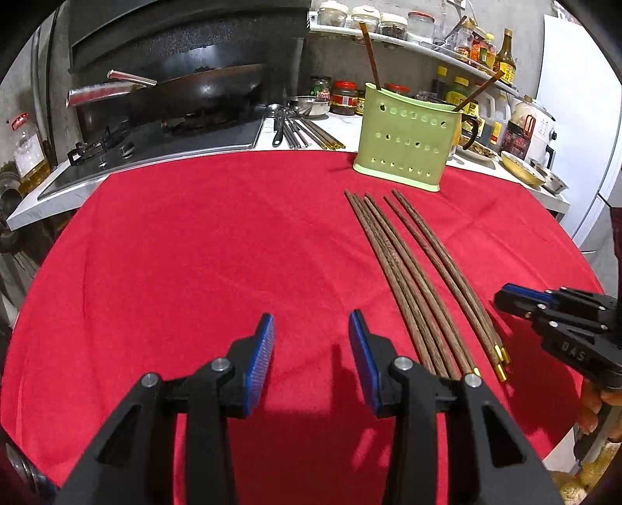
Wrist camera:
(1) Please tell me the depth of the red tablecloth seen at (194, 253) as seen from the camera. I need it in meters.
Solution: ~0.207 metres.
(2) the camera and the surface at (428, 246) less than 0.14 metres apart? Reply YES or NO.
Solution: NO.
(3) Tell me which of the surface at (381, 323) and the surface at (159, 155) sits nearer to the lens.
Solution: The surface at (381, 323).
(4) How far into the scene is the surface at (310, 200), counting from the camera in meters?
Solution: ~0.273 metres.
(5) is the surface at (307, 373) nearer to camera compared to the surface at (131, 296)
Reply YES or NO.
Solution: YES.
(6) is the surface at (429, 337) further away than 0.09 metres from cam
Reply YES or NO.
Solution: YES.
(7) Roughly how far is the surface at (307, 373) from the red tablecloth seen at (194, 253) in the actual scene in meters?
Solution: ~0.148 metres.
